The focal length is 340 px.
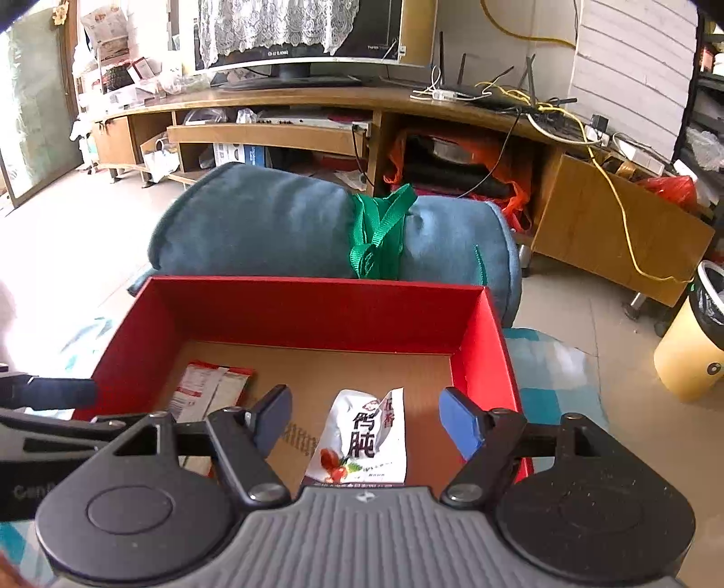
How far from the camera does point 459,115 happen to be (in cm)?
58.0

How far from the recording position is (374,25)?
2.049 feet

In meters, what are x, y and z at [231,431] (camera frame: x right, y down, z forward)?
(-0.035, 0.030, 0.079)

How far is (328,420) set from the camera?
228 millimetres

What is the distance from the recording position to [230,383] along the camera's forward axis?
0.243 metres

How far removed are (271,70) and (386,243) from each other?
1.060 m

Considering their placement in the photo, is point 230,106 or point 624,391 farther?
point 230,106

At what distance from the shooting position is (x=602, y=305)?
0.749 m

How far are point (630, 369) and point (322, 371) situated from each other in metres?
0.746

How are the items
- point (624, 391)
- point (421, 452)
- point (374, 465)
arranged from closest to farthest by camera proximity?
1. point (374, 465)
2. point (421, 452)
3. point (624, 391)

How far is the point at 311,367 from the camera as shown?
10.50 inches

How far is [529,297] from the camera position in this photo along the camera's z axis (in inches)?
29.90

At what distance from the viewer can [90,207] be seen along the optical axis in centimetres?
111.7

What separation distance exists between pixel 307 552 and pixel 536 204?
2.729ft

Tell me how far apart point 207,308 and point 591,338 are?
2.597 feet

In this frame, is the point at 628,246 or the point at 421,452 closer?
the point at 421,452

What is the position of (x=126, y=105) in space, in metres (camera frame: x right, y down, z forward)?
(-0.994, -0.870, 0.931)

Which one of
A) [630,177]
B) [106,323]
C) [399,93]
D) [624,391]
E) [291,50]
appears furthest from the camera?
[291,50]

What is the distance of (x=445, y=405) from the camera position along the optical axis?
12.6cm

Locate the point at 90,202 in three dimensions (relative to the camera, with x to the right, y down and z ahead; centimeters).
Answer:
(-132.1, -53.8, 115.3)

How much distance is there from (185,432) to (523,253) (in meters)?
0.839

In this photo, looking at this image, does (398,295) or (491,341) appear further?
(398,295)

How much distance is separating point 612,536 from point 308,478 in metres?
0.193
